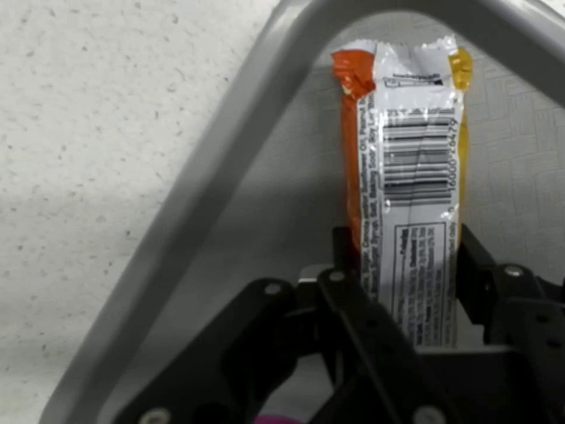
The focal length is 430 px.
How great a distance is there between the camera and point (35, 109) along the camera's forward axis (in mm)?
193

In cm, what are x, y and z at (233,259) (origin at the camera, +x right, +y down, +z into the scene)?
(-2.1, 2.1, 19.4)

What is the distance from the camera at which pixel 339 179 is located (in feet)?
0.590

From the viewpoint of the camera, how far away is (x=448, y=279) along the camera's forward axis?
5.69 inches

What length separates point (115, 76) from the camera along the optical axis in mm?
185

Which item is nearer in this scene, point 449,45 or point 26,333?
point 449,45

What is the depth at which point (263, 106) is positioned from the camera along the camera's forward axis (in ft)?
0.547

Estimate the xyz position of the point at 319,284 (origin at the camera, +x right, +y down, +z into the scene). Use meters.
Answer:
(0.011, 0.020, 0.122)

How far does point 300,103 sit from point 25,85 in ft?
0.382

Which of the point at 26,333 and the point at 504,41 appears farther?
the point at 26,333

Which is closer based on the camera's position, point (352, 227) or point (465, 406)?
point (465, 406)

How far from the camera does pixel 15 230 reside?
20.6 cm

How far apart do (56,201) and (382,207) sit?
0.146 metres

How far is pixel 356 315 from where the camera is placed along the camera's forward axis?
100mm

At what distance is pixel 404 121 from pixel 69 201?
150 millimetres

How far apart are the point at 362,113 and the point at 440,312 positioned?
7.4 cm

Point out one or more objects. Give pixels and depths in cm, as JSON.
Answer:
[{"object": "wrapped bar", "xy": [413, 170], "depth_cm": 13.7}]

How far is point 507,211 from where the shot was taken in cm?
17.4
